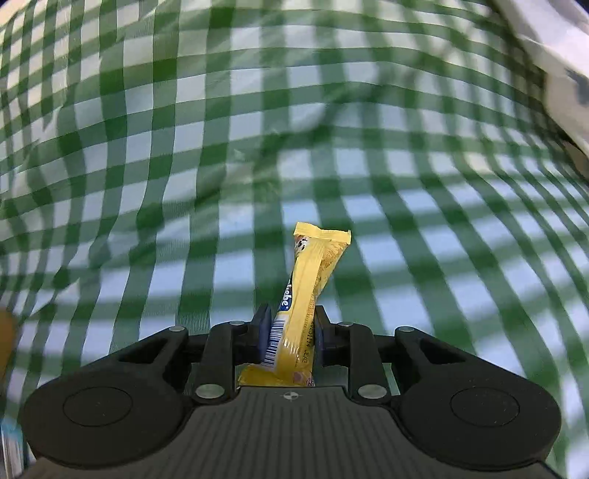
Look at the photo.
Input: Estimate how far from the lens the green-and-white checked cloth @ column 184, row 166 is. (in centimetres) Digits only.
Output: 23.6
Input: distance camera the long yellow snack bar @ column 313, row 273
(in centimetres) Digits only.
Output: 13.3
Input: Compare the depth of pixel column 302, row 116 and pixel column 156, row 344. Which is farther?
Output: pixel column 302, row 116
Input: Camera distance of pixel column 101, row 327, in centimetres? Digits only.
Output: 17.9
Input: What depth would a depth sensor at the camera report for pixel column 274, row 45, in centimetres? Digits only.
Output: 23.5
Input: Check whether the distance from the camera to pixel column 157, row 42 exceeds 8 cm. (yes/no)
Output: Yes.
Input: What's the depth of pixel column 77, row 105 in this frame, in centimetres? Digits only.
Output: 19.6
